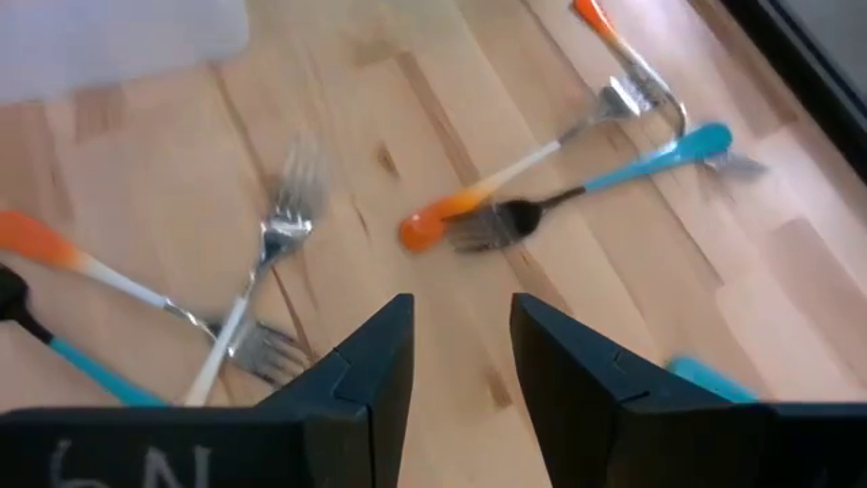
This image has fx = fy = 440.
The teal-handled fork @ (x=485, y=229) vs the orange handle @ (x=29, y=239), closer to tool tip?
The teal-handled fork.
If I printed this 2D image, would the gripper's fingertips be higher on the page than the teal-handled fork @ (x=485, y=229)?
No.
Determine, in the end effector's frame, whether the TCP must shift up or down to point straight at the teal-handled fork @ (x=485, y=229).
Down.
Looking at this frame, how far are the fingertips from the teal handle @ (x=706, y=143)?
9.8 inches.
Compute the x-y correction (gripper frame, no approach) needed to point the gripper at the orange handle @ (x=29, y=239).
Left 9.0 inches; down 1.1 inches.
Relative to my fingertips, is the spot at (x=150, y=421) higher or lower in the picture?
Lower.
